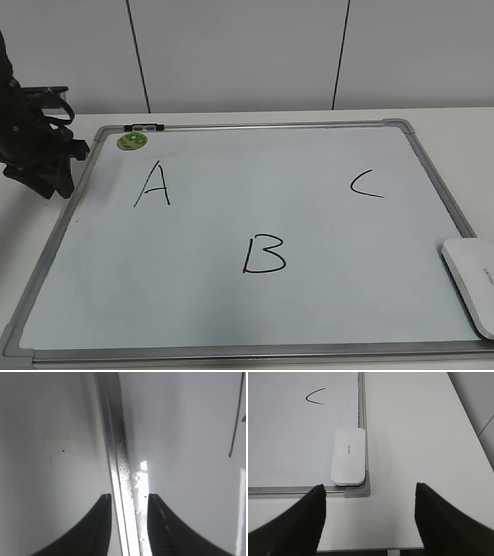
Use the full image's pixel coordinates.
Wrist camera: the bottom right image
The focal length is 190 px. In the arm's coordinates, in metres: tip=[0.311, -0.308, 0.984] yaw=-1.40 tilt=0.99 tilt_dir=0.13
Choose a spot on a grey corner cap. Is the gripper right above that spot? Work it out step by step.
Grey corner cap: pixel (359, 492)
Where the gripper would land: (359, 543)
Error right in the image ≈ -0.002 m
Error up in the image ≈ 0.079 m
Image right, in the arm's axes = (cos(yaw), sin(yaw)) = (cos(-1.40), sin(-1.40)) = (0.170, -0.985)
Image up, in the arm's axes = (-sin(yaw), cos(yaw)) = (0.985, 0.170)
Move = error right × image right + error up × image up = -0.002 × (0.170, -0.985) + 0.079 × (0.985, 0.170) = (0.077, 0.015) m
Goal = tip + move = (0.311, -0.308) + (0.077, 0.015) = (0.388, -0.293) m
Length of the move = √(0.077² + 0.015²) = 0.078 m
Lined up (within 0.02 m)? 0.078 ≥ 0.02, so no
